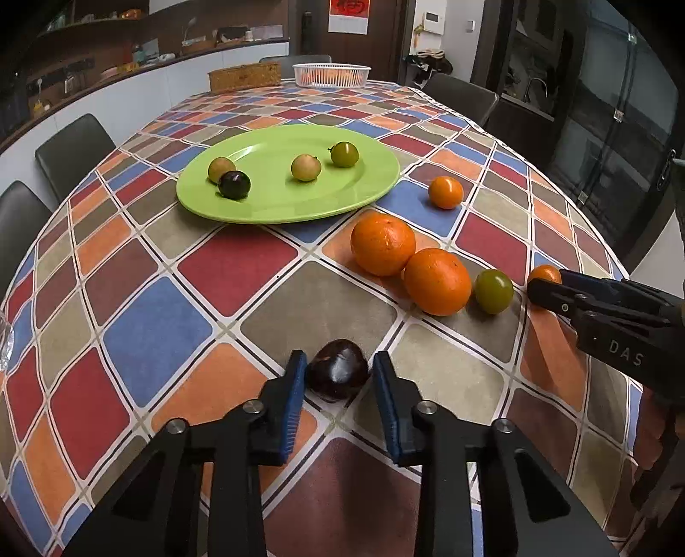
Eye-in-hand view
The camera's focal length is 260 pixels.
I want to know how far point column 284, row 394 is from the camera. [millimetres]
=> 89
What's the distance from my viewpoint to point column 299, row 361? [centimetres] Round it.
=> 11
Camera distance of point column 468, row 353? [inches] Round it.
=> 5
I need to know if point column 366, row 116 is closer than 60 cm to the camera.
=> Yes
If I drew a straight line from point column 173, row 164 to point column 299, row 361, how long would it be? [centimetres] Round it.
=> 33
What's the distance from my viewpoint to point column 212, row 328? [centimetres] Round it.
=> 14
